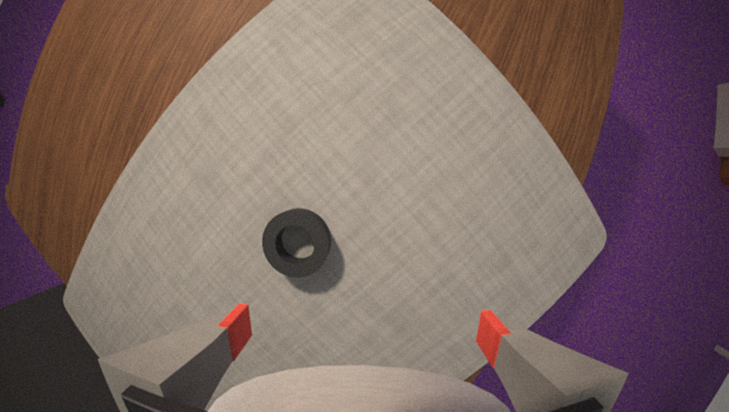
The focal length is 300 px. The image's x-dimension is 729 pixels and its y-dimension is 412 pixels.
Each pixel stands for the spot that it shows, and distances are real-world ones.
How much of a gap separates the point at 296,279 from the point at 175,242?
13.0 cm

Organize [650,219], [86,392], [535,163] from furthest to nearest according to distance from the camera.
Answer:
[650,219] > [86,392] > [535,163]

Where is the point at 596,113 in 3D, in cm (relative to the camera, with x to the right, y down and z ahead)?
(24.1, -9.6, 23.2)

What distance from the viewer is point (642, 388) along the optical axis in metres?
0.973

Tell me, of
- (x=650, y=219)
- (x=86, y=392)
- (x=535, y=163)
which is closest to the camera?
(x=535, y=163)

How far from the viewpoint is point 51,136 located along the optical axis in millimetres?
247

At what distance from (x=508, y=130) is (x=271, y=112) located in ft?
0.682

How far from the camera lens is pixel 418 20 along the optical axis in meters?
0.227

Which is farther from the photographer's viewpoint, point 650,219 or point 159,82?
point 650,219

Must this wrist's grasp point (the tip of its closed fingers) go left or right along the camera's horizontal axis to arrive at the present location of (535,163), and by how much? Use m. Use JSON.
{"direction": "right", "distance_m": 0.155}

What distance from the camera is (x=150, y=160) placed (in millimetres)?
245

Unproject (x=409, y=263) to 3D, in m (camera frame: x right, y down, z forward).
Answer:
(0.039, 0.049, 0.248)

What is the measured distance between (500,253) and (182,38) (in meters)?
0.381

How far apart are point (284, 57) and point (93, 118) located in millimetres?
263

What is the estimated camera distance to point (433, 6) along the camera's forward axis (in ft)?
0.738

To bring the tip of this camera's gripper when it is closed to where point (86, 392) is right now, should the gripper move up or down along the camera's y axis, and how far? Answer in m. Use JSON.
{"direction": "down", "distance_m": 0.307}

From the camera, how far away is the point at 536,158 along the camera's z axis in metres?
0.237

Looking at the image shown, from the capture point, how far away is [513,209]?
9.51 inches

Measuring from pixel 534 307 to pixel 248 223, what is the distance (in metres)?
0.285

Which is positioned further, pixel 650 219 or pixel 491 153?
pixel 650 219

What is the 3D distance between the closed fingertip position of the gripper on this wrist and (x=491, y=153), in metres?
0.189

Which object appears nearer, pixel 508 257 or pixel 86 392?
pixel 508 257

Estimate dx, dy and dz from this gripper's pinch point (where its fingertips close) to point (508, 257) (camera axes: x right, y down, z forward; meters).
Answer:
(0.131, -0.005, 0.128)

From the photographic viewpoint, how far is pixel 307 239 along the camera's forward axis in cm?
24.8

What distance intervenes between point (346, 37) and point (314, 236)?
0.173 meters

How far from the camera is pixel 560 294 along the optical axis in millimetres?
249

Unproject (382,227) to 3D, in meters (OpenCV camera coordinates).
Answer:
(0.015, 0.018, 0.246)
